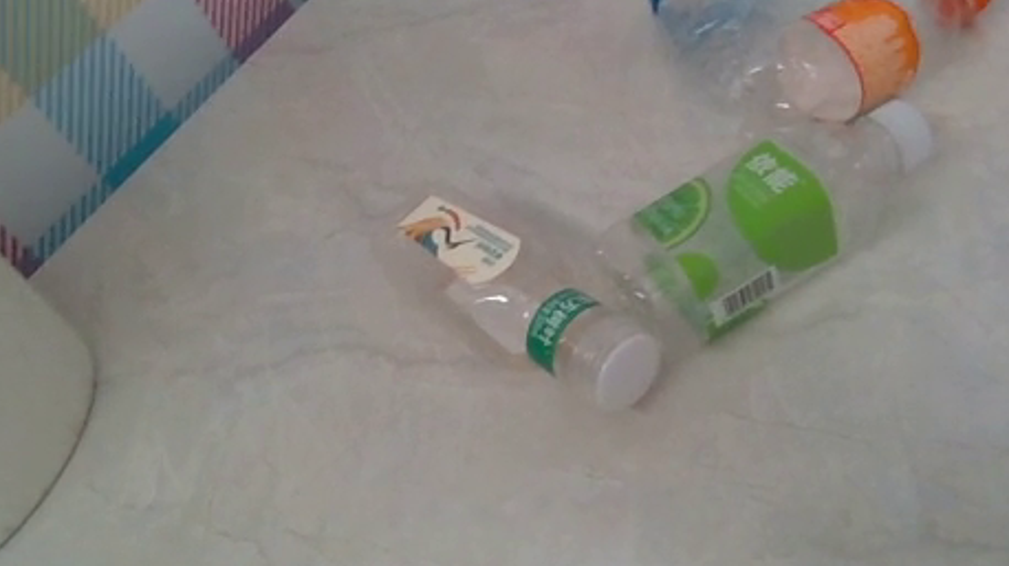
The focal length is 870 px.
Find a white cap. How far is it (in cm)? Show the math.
Pixel: (904, 122)
Opposite edges: (887, 103), (925, 160)
Span in the image = √((925 − 887)² + (160 − 103)²) = 69 px
Real span ≈ 3.1 cm
Distance = focal length × real span / span in the image = 870 × 3.1 / 69 = 39.1 cm
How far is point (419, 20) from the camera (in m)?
0.705
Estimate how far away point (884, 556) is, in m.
0.319
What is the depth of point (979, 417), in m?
0.339
